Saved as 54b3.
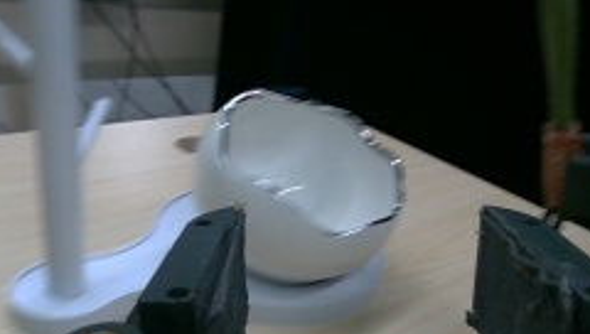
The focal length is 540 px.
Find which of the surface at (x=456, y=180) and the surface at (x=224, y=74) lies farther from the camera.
the surface at (x=224, y=74)
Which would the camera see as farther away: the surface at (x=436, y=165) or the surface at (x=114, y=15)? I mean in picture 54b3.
the surface at (x=114, y=15)
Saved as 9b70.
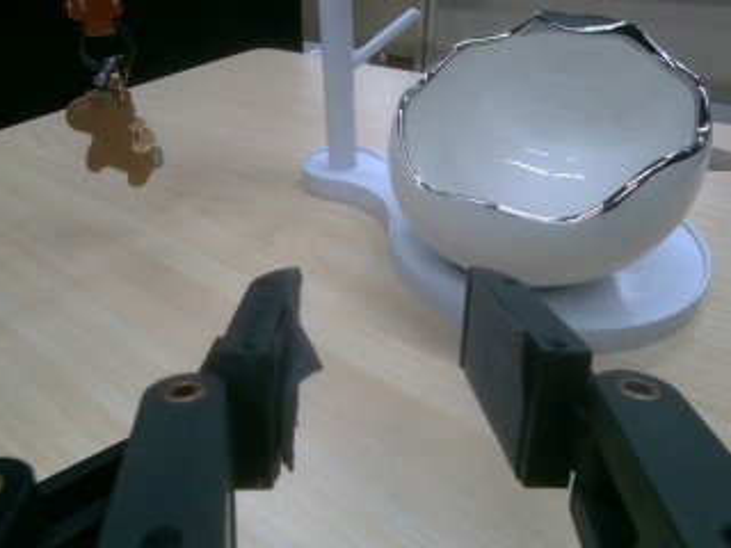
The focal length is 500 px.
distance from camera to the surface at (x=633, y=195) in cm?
18.3 cm
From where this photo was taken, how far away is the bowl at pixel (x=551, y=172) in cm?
27.3 cm
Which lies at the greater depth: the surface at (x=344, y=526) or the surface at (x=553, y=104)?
the surface at (x=553, y=104)
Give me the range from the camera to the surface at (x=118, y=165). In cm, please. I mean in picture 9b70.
27.1 cm
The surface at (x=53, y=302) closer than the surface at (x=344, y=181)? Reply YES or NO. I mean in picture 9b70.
YES
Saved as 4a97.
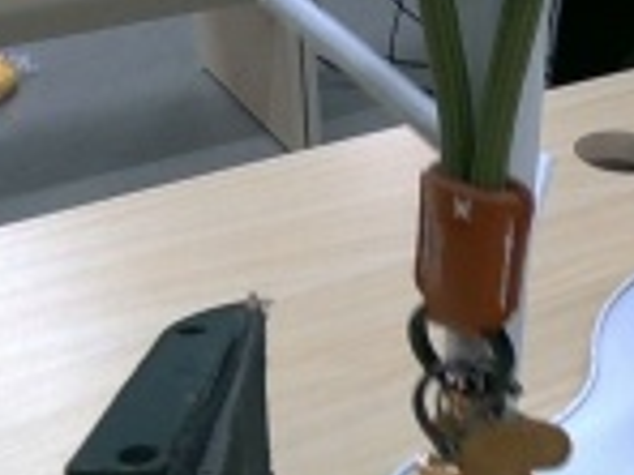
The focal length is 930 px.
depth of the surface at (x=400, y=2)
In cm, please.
191.1 cm
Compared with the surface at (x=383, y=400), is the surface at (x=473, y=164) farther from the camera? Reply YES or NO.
NO
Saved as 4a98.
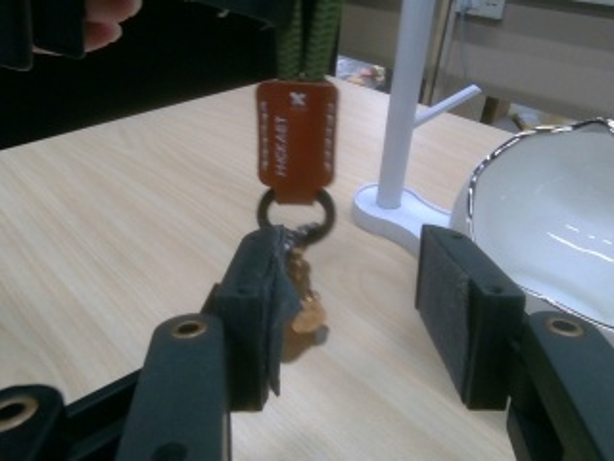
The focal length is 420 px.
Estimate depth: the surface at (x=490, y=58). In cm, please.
153.1 cm
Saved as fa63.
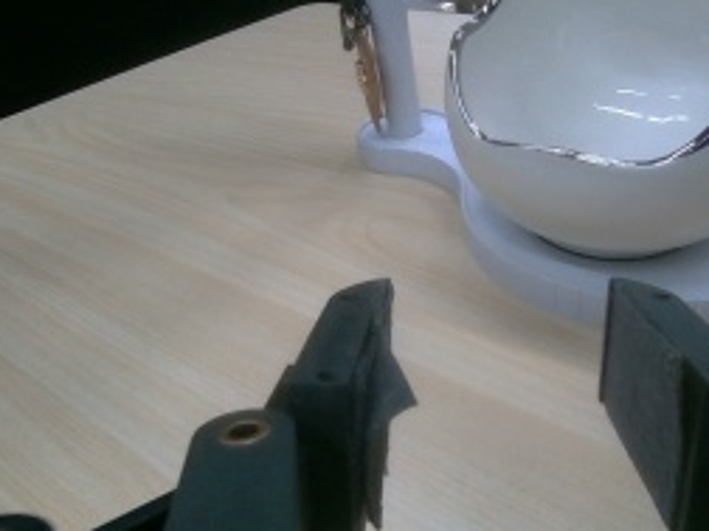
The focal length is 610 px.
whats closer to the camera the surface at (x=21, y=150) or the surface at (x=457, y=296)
the surface at (x=457, y=296)
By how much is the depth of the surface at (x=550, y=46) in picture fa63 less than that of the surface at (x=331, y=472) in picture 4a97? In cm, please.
5.1 cm
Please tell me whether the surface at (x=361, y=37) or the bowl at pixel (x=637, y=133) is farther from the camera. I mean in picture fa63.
the surface at (x=361, y=37)
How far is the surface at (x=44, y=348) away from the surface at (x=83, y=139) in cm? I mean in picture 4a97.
173.4 cm
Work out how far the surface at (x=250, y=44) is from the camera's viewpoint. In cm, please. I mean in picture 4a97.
196.9 cm
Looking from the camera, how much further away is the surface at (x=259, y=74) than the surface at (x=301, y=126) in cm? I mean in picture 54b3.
117.9 cm
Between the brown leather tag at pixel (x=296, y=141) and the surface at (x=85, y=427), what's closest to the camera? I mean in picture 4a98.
the surface at (x=85, y=427)
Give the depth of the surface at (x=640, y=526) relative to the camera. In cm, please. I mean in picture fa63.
15.6 cm
